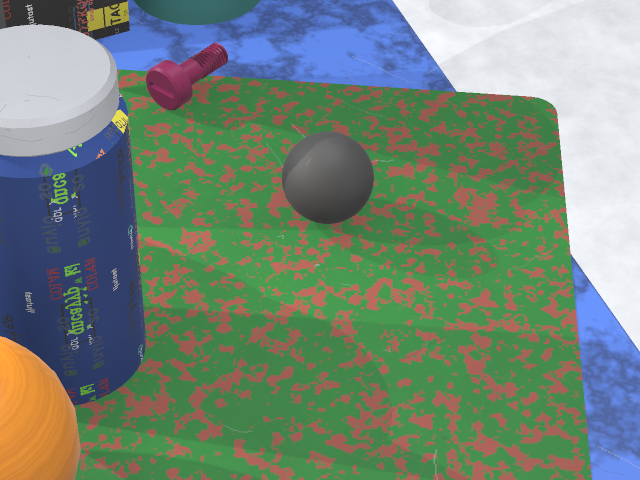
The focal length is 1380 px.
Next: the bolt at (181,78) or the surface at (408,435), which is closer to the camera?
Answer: The surface at (408,435)
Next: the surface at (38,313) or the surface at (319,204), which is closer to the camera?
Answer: The surface at (38,313)
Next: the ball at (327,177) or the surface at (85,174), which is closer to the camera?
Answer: The surface at (85,174)
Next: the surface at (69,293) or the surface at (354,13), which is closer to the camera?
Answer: The surface at (69,293)
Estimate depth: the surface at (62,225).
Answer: 454 millimetres
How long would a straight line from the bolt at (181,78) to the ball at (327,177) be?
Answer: 111 millimetres
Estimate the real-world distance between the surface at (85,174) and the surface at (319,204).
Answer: 153 millimetres
